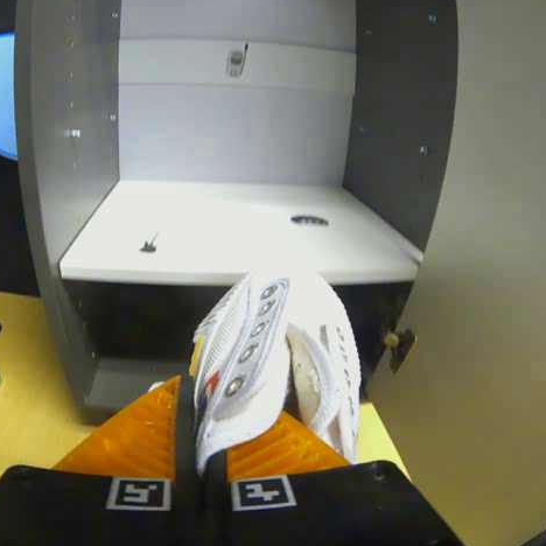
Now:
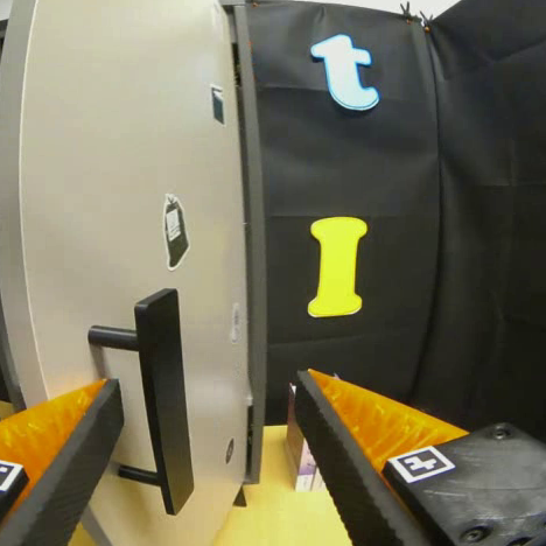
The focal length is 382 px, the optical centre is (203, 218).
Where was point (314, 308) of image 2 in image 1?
hidden
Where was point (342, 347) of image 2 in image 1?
hidden
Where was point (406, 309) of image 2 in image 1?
hidden
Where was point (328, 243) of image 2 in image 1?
hidden
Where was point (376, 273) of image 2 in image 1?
hidden
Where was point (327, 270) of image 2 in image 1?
hidden
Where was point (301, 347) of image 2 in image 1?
hidden
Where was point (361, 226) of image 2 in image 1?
hidden
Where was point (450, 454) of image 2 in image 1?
on the gripper
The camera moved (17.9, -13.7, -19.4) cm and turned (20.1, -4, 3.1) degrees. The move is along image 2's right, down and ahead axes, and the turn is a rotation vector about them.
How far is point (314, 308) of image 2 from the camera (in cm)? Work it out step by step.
In image 1: hidden, so can't triangulate
Depth ≈ 96.0 cm
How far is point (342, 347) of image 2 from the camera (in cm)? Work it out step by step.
In image 1: hidden, so can't triangulate
Depth ≈ 96.3 cm
